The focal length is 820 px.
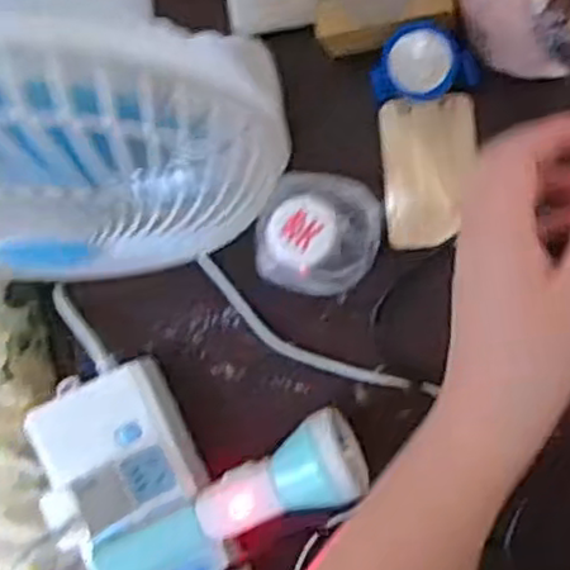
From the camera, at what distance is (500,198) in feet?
1.14

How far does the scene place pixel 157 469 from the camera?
23.86 inches

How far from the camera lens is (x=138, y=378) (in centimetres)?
61.4

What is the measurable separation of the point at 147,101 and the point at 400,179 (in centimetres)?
28.0

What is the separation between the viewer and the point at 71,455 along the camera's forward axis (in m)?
0.61

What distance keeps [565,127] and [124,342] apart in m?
0.39

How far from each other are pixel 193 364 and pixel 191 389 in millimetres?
19

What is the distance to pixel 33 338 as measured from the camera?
0.81 m

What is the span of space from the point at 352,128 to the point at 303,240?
10.22 inches

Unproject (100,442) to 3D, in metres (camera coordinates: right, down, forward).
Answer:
(-0.126, 0.110, 0.614)

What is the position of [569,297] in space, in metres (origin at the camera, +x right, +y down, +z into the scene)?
(0.119, 0.005, 0.330)

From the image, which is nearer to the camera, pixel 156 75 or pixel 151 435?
pixel 156 75

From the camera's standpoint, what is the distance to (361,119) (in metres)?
0.62

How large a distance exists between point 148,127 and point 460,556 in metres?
0.21

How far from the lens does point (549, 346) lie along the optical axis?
13.04 inches

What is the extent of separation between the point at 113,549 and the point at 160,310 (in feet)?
0.54

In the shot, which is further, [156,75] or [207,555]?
[207,555]

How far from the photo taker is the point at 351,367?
0.60 metres

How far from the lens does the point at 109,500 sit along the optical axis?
60.3cm

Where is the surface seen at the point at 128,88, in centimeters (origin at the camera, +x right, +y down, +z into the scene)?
(-5.8, -7.6, 32.4)
